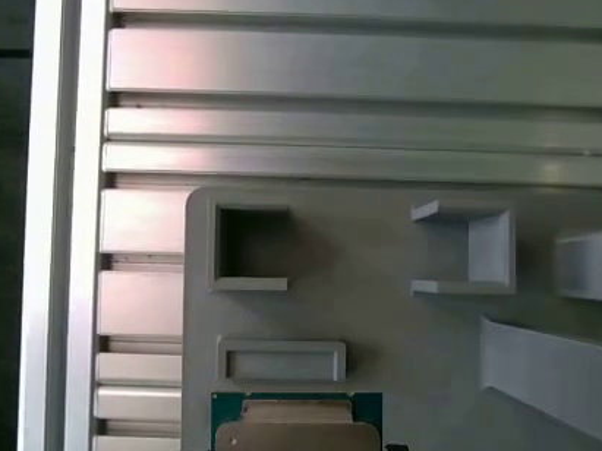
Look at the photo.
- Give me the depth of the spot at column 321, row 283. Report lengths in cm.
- It's 27.6 cm away.
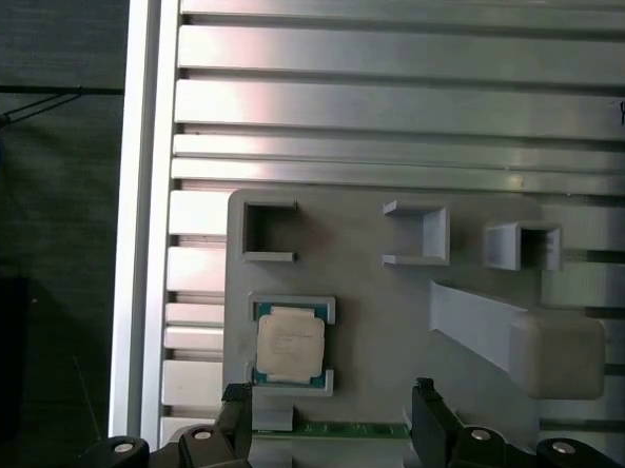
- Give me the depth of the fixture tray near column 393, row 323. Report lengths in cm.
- It's 28.7 cm away.
